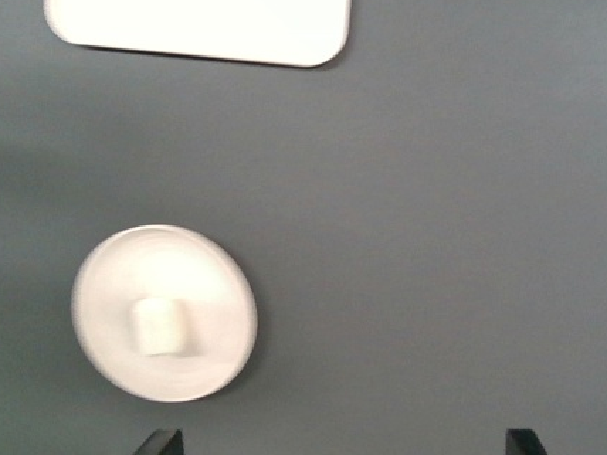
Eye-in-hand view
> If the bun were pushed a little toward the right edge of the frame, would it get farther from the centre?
No.
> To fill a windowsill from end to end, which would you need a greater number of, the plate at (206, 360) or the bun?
The bun.
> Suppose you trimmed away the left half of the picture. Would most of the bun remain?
No.
